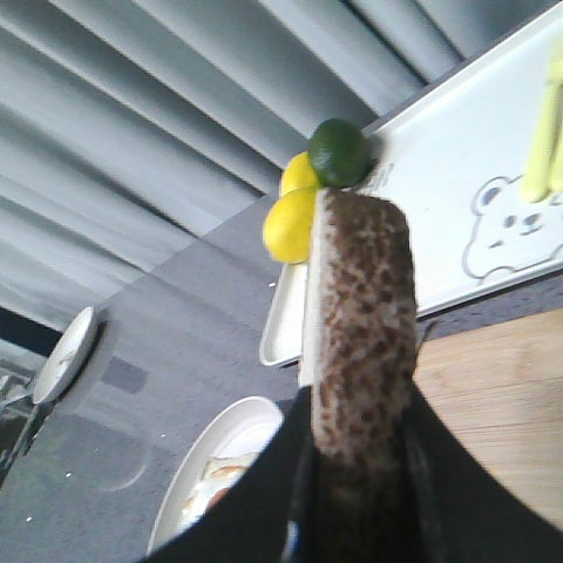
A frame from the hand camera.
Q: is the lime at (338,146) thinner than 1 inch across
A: no
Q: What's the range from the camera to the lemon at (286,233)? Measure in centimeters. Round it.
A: 59 centimeters
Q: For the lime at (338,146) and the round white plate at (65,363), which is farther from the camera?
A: the round white plate
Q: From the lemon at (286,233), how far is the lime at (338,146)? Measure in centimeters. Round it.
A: 10 centimeters
